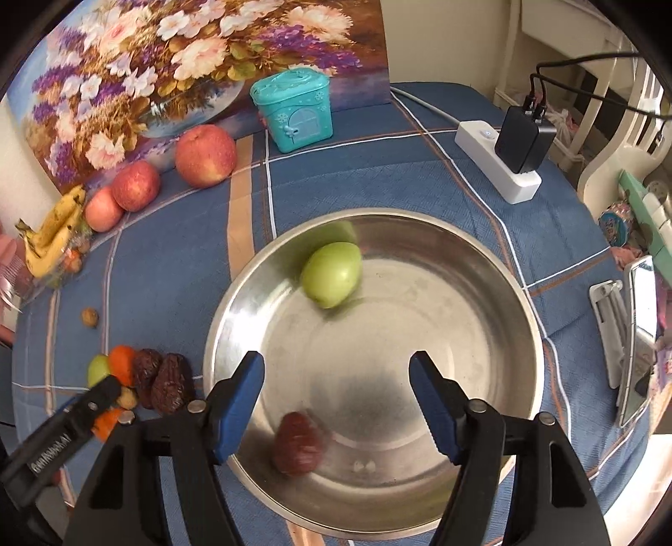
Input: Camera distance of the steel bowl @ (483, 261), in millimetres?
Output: 164 mm
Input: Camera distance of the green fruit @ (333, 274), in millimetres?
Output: 171 mm
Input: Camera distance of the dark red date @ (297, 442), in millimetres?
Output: 127 mm
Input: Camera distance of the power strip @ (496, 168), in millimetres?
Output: 210 mm
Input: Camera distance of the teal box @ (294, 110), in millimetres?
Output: 223 mm
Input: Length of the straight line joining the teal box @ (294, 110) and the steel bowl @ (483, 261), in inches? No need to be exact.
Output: 9 in
